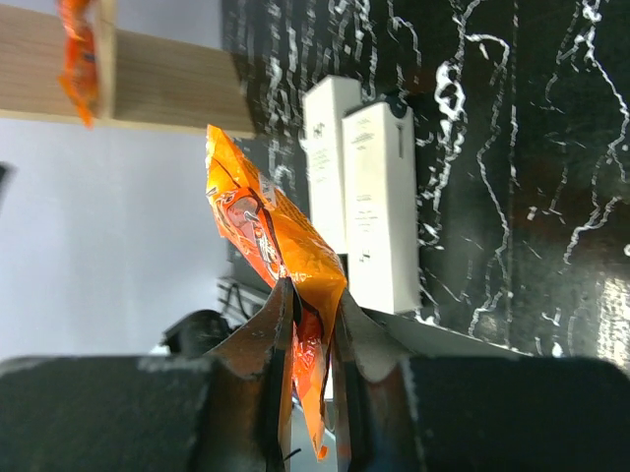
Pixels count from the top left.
Horizontal direction for moving the shiny orange pack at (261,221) to the box at (379,143)? (left/right)
Answer: right
From this view, does the box at (379,143) appear wider than 8 cm? Return a boolean.
Answer: false
is the shiny orange pack down or up from the box at (379,143) in the photo? one word answer
Answer: down
